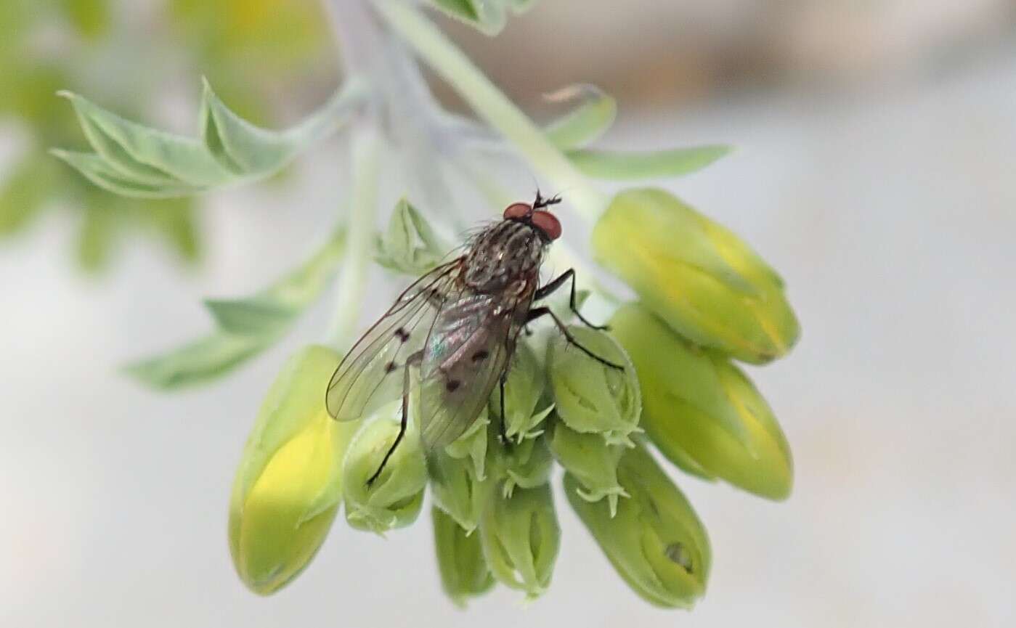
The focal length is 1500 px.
The fly at column 457, row 330, length end to end? Answer in cm. 1.3
Please estimate the real-world length of the cluster of flower buds at column 547, row 429, taking its longest visible dimension. Answer in cm. 2.0
To pick up the green leaf at column 189, row 155, how wide is it across? Answer in cm. 0.4
how far away is the green flower bud at column 287, row 475 from the camera in this shot
Answer in cm. 5.0
